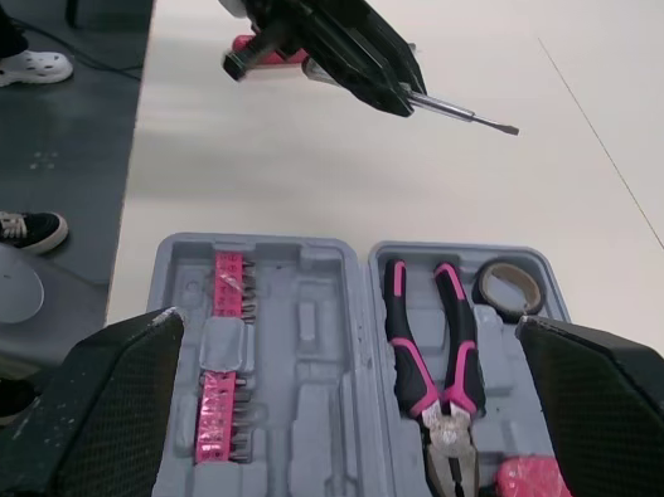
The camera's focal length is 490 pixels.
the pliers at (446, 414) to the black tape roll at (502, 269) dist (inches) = 4.3
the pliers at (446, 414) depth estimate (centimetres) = 26.0
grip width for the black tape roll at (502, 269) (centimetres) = 4.2
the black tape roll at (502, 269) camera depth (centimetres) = 31.4
